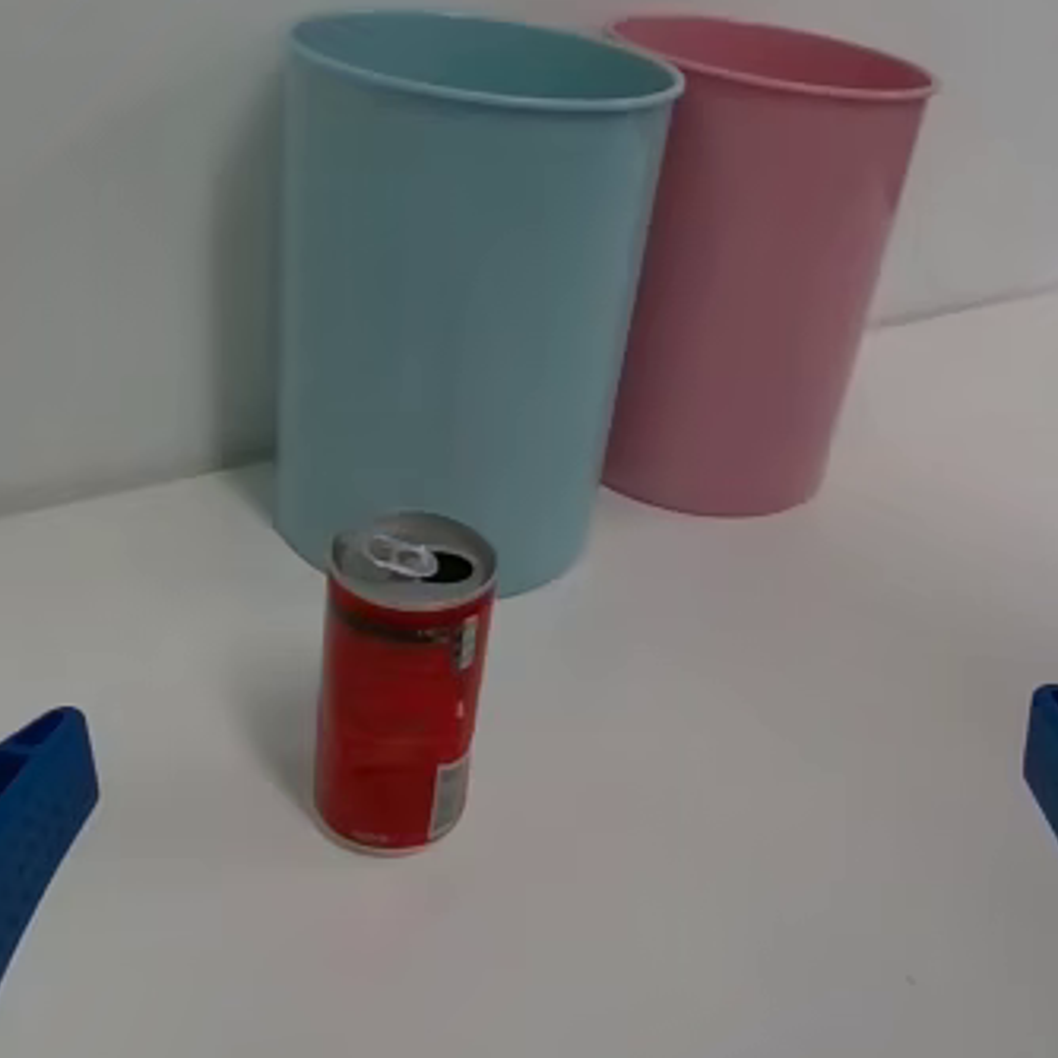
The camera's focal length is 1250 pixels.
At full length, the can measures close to one hundred ten millimetres.
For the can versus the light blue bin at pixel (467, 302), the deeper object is the light blue bin.
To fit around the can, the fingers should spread forty-eight millimetres.
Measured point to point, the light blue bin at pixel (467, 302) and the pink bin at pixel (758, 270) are one hundred sixty-two millimetres apart.
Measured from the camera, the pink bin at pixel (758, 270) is five hundred seventy-eight millimetres away.
